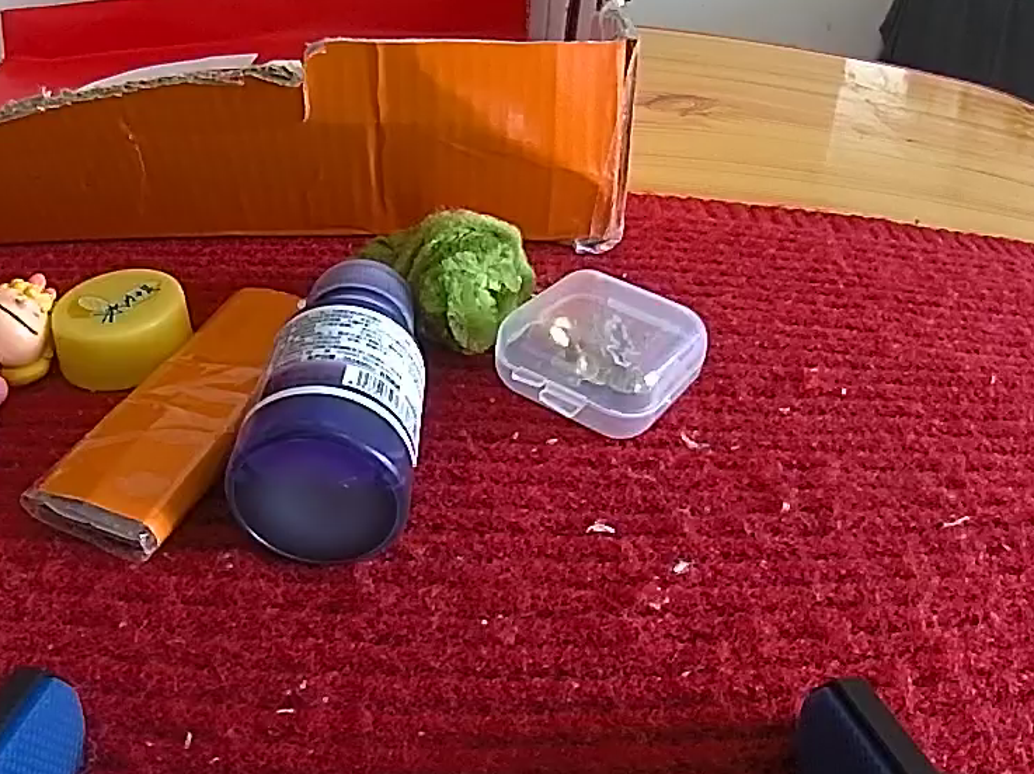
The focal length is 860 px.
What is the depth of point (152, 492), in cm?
13.5
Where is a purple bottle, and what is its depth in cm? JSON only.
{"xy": [329, 438], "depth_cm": 12.6}
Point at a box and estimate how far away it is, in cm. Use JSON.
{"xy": [352, 96], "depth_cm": 19.0}
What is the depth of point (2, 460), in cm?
15.3
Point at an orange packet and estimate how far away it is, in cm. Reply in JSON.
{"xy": [157, 450], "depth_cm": 14.2}
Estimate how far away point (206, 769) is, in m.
0.109
